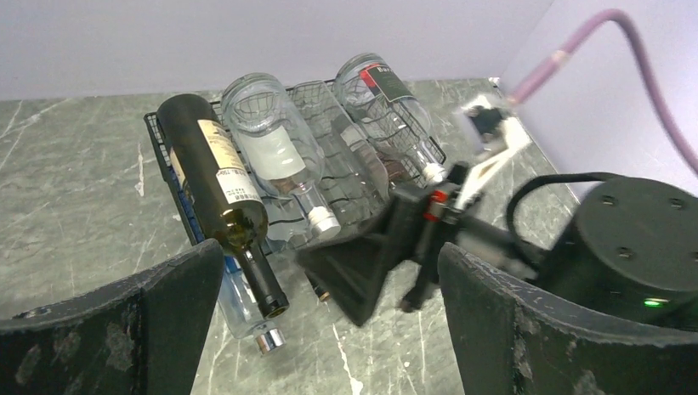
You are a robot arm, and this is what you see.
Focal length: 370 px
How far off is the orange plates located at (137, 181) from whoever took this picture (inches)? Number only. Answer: Can't see any orange plates.
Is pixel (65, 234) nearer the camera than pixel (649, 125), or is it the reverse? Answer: pixel (65, 234)
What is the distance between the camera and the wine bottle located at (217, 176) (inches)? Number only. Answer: 15.5
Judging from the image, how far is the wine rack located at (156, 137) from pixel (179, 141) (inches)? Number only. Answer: 2.4
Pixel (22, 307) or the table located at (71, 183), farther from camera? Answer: table located at (71, 183)
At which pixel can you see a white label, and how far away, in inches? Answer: (269, 136), 19.9 in
